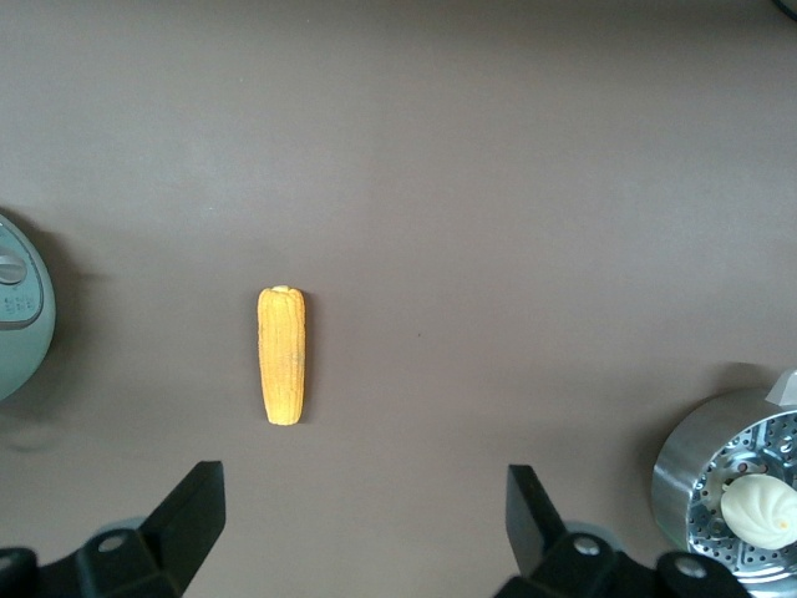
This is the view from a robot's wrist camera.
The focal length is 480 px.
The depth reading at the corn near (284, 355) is 52.5 cm.
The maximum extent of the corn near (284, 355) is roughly 15.7 cm.
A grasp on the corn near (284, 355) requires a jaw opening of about 5.2 cm.
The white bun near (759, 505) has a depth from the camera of 51.5 cm.
